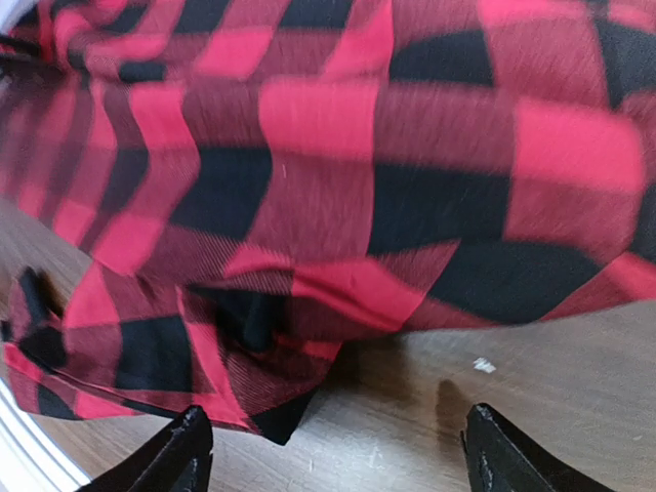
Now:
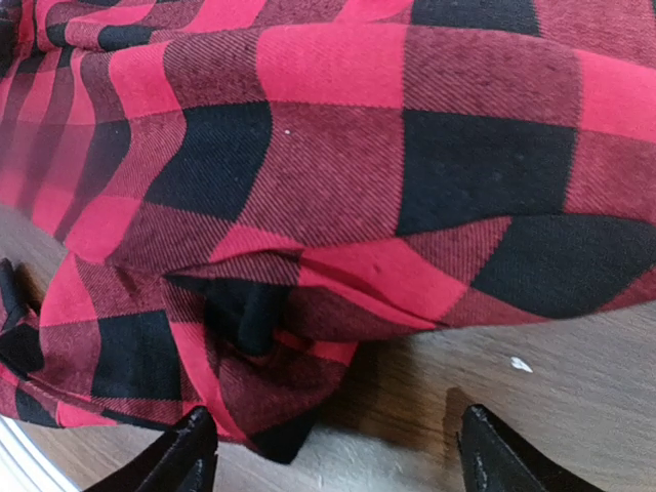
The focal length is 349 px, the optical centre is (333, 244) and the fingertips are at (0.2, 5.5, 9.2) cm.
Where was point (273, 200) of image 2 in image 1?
[273, 226]
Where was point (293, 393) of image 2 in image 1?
[287, 382]
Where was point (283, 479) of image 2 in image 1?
[279, 463]
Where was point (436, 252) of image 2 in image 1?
[400, 268]
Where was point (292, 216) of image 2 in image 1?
[288, 239]
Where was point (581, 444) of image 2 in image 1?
[545, 437]
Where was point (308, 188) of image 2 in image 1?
[300, 216]
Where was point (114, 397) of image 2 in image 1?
[134, 389]
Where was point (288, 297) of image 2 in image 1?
[284, 305]
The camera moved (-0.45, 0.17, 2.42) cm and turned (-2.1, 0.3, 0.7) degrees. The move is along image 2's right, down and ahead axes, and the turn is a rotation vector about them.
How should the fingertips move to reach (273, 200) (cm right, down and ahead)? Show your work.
Match in image 1: (273, 226)
Lens distortion: small
Corrected for the turn = (273, 226) rotated by (2.1, -0.3, -0.7) degrees = (271, 214)
Disparity in y = 214 − 200 = 14 px
Pixels from centre = 214 − 244 = -30 px
Depth = (focal length × move down − pixels from centre × move ahead) / disparity = (349 × 0.17 − (-30) × 2.42) / 14 = (59.33 − (-72.6)) / 14 = 131.93 / 14 = 9.4 cm
Right of the camera = (x − centre x) × depth / focal length = (273 − 333) × 9.4 / 349 = -1.6 cm
Down from the camera = (y − centre y) × depth / focal length = (200 − 244) × 9.4 / 349 = -1.2 cm
From the fingertips = (right, down, depth) − fingertips = (-1.6, -1.2, 9.4) − (0.2, 5.5, 9.2) = (-1.8, -6.7, 0.2) cm
Would closing now pinch that exact spot? no
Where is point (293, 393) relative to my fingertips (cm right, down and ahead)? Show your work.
Match in image 1: (287, 382)
Lens distortion: small
Corrected for the turn = (287, 382) rotated by (2.1, -0.3, -0.7) degrees = (287, 368)
Disparity in y = 368 − 393 = -25 px
Pixels from centre = 368 − 244 = 124 px
Depth = (focal length × move down − pixels from centre × move ahead) / disparity = (349 × 0.17 − 124 × 2.42) / (-25) = (59.33 − 300.08) / (-25) = -240.75 / (-25) = 9.6 cm
Right of the camera ≈ -1.2 cm
Down from the camera ≈ 4.4 cm
From the fingertips = (right, down, depth) − fingertips = (-1.2, 4.4, 9.6) − (0.2, 5.5, 9.2) = (-1.4, -1.1, 0.4) cm
Would closing now pinch that exact spot? maybe
